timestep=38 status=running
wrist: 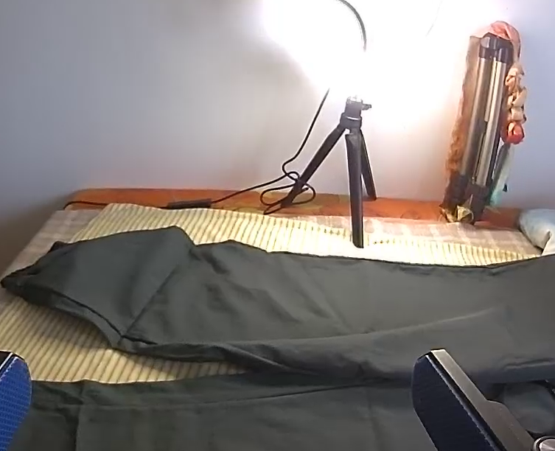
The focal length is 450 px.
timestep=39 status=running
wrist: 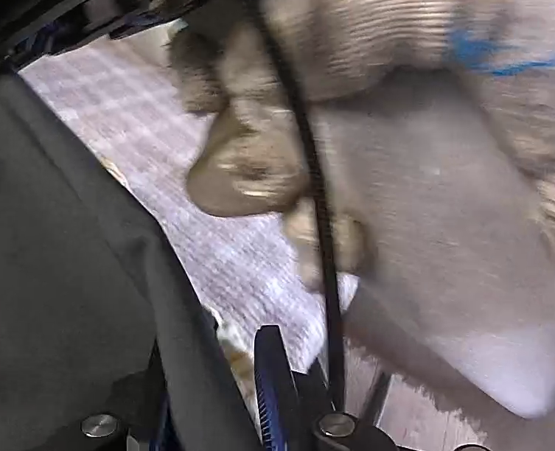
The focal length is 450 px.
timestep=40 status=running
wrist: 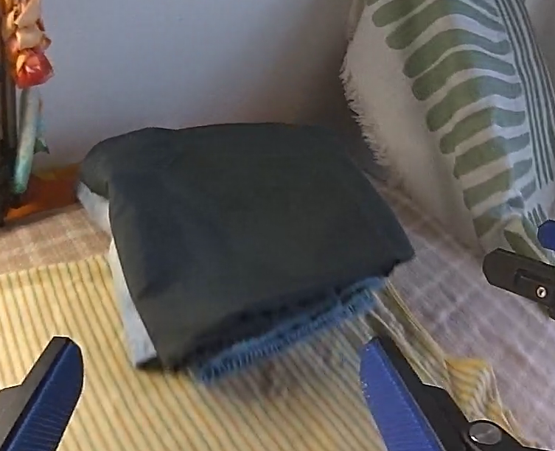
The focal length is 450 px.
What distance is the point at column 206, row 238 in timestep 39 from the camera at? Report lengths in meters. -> Approximately 0.305 meters
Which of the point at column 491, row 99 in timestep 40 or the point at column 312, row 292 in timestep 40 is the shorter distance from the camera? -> The point at column 312, row 292 in timestep 40
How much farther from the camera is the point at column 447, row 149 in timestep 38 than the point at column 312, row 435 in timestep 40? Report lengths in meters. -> 0.420 meters
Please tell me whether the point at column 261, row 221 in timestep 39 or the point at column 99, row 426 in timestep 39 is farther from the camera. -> The point at column 261, row 221 in timestep 39
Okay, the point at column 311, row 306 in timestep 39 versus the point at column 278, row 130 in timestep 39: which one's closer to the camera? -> The point at column 278, row 130 in timestep 39
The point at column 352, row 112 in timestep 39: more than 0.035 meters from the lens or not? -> Yep
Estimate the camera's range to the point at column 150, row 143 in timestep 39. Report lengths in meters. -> Approximately 0.348 meters
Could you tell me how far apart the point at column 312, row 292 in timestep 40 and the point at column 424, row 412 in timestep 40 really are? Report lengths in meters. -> Approximately 0.256 meters
